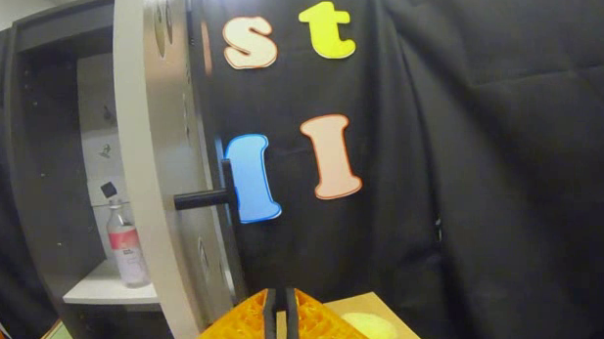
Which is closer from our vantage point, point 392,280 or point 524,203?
point 524,203

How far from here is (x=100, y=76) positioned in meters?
0.699

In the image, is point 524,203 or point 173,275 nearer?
point 173,275

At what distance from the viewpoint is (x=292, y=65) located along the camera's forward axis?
99.6 centimetres

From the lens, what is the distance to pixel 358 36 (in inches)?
42.12

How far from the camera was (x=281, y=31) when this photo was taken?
100.2 cm

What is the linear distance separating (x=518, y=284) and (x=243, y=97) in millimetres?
1055

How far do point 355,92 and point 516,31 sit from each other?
59.7 centimetres

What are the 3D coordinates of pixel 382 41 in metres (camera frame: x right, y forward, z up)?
(0.305, 1.046, 0.533)

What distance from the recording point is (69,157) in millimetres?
613

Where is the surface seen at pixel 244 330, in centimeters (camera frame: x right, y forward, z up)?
(-1.9, 9.6, -6.5)

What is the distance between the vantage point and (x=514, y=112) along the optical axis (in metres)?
0.710

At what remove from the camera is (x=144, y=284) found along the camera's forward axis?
0.558 m

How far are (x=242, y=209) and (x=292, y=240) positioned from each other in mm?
193

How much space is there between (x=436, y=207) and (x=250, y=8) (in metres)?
1.016

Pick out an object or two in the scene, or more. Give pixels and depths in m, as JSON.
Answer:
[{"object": "bottle", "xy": [125, 244], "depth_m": 0.536}]

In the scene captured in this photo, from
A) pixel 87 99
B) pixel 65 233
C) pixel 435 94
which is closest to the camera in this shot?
pixel 65 233

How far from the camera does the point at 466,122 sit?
84.7 cm
